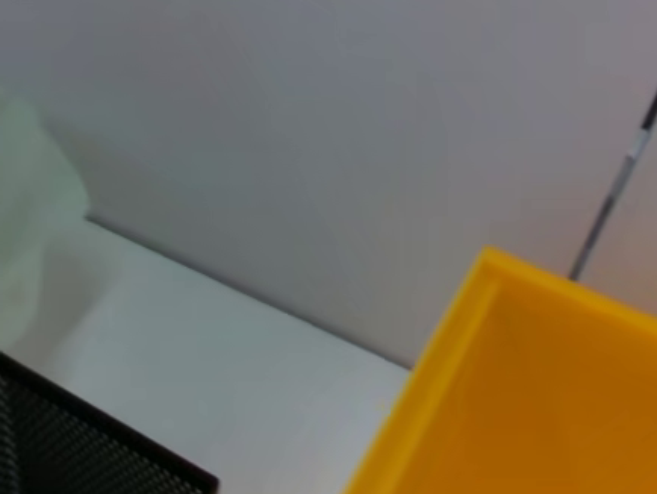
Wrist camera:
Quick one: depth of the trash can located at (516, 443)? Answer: 325 mm.
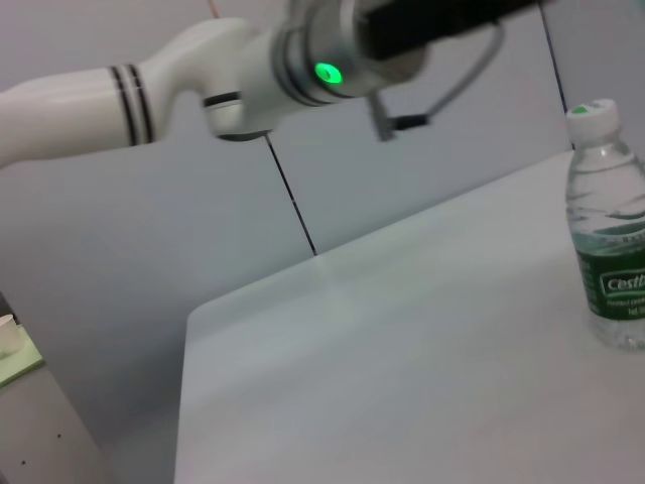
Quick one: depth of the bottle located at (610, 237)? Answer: 416 mm.
